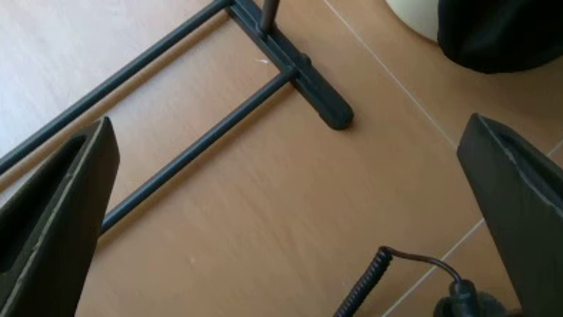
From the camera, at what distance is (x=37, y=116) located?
704mm

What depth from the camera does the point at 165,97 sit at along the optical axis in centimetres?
73.8

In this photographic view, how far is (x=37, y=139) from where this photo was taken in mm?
684

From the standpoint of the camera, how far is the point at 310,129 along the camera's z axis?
2.496 ft

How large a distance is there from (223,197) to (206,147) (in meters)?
0.08

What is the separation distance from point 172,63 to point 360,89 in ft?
1.03

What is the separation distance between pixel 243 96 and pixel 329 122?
0.14 m

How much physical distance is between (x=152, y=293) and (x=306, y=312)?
22.7 centimetres

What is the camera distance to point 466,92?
2.672 feet

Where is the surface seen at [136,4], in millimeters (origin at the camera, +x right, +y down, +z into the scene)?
(-242, -256, 763)

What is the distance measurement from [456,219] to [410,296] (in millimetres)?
144

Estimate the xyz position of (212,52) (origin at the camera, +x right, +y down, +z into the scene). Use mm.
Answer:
(-116, -176, 766)

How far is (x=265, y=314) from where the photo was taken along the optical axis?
68.7 cm

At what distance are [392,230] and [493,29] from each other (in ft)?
1.06

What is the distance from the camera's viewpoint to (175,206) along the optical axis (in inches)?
27.74

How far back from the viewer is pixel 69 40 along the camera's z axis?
28.94 inches

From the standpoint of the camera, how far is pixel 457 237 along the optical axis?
29.66 inches

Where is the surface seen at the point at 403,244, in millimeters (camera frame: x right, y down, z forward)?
(188, 134, 740)
